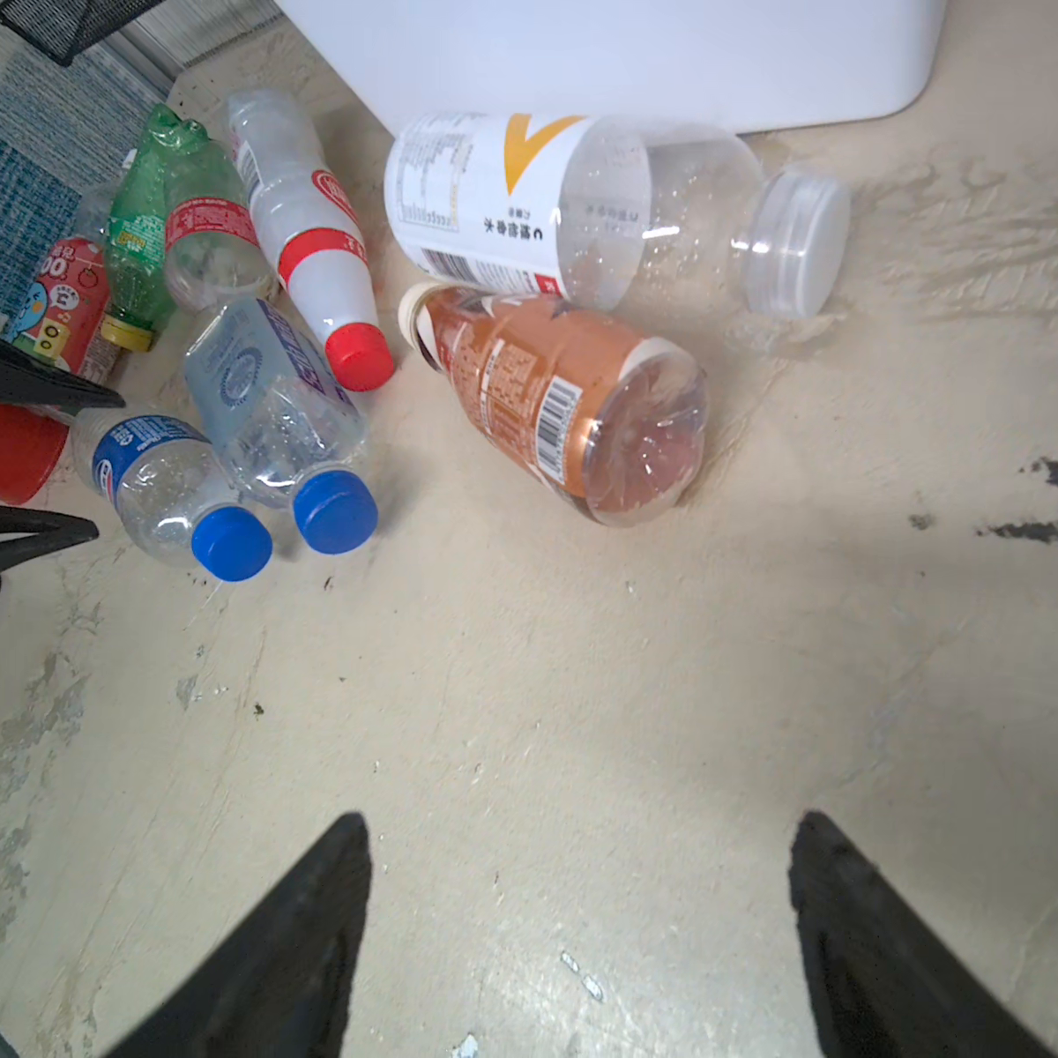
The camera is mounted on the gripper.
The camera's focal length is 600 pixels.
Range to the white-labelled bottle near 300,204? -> ~32 centimeters
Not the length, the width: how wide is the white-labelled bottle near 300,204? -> ~5 centimeters
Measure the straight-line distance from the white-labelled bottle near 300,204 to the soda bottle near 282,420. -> ~13 centimeters
